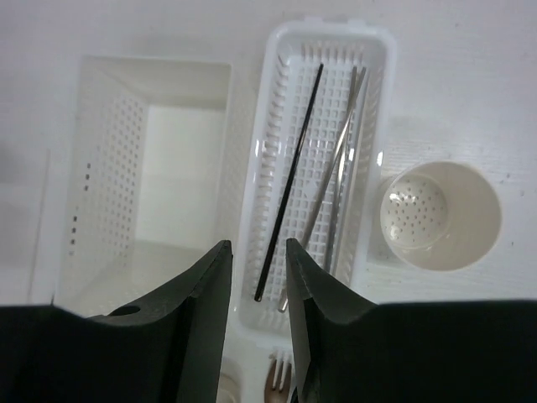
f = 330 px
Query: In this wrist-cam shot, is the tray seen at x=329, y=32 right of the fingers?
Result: Yes
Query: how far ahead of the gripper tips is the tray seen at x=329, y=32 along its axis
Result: 0.196 metres
